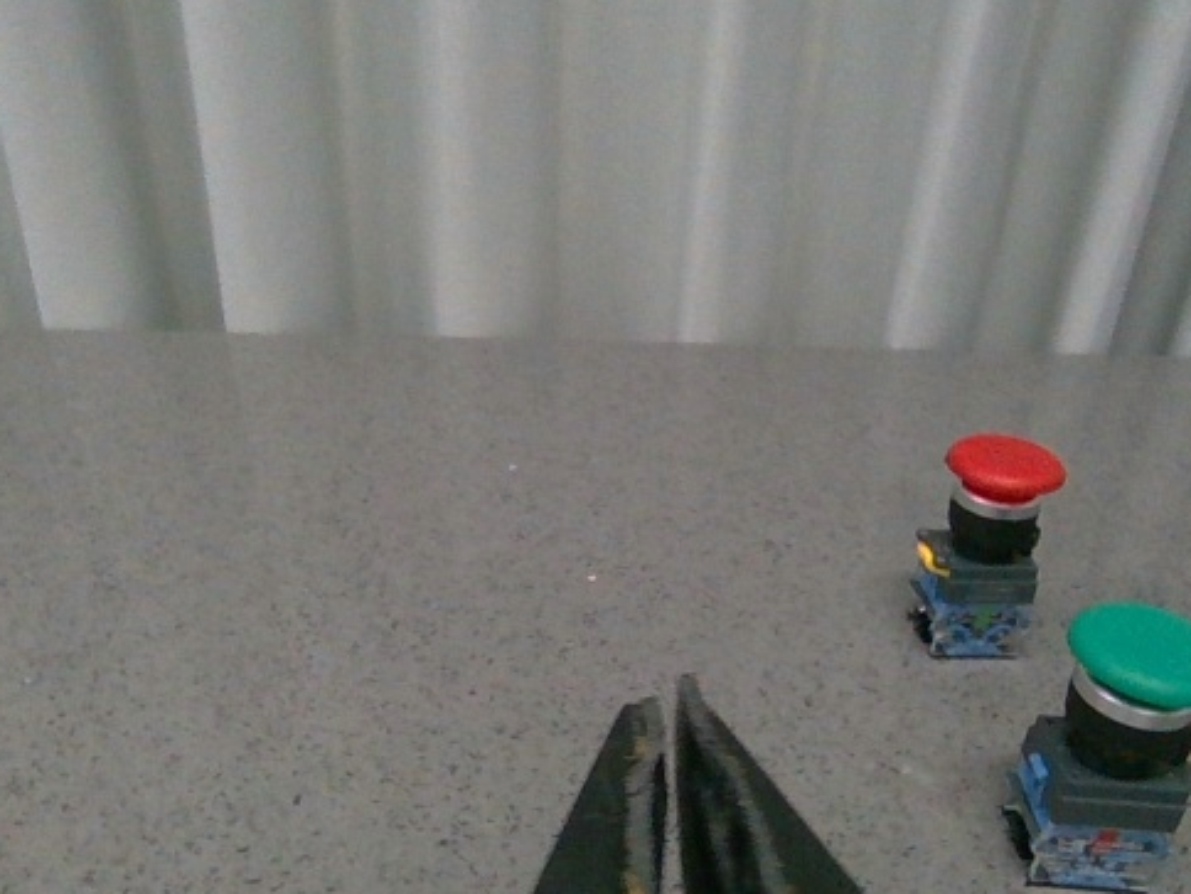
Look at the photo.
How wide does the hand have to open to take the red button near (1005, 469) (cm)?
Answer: about 3.7 cm
